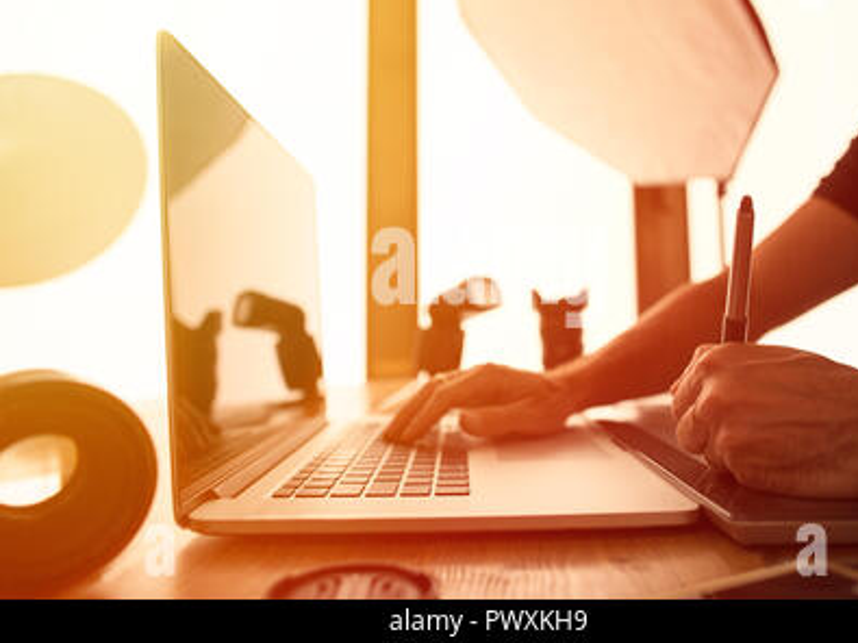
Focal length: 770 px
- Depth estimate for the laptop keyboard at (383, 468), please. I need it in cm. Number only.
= 44.7
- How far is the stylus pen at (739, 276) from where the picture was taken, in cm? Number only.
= 42.3
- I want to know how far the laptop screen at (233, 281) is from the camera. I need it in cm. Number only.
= 44.3
